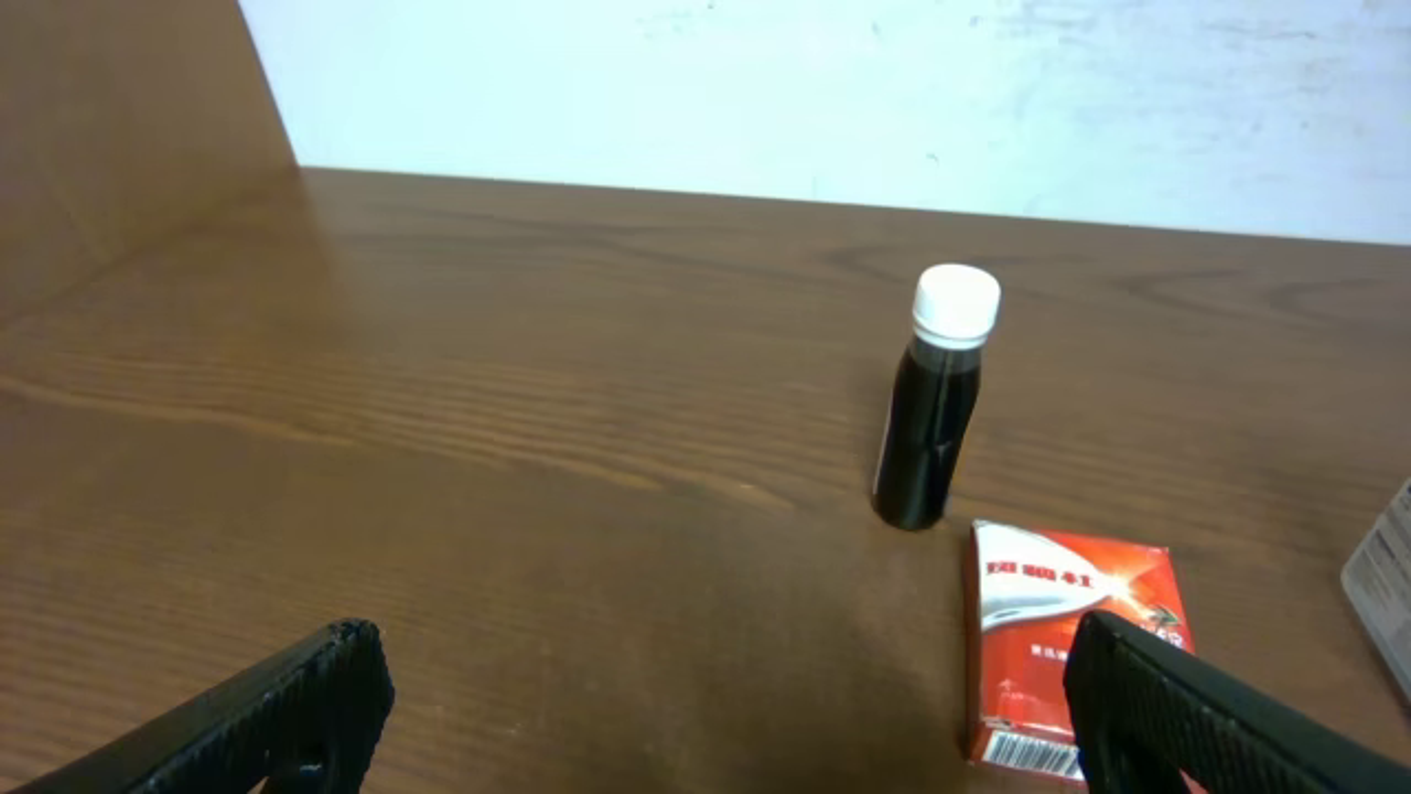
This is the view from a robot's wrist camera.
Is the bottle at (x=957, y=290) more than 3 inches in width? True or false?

False

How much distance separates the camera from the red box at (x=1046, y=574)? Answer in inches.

10.1 inches

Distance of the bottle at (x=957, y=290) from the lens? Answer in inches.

10.0 inches

